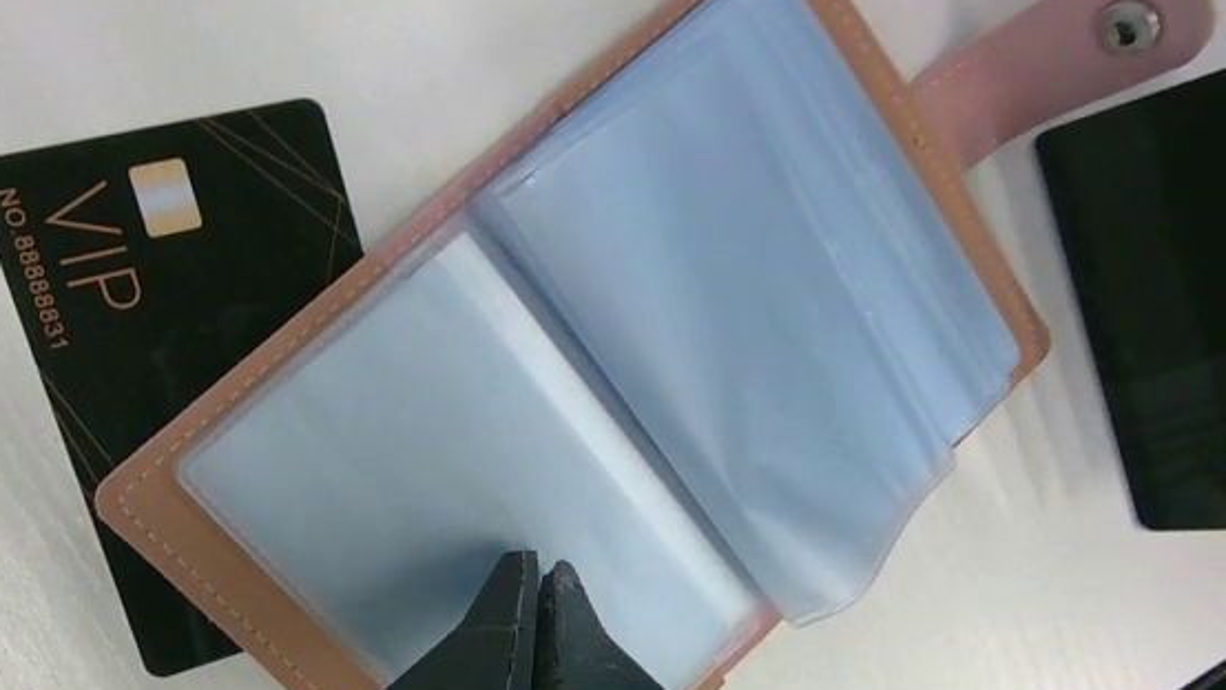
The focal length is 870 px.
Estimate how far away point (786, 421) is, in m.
0.160
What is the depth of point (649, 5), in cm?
15.5
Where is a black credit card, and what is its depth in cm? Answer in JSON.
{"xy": [156, 248], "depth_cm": 13.6}
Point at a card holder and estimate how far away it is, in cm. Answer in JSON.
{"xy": [687, 343], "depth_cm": 15.4}
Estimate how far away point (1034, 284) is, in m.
0.184
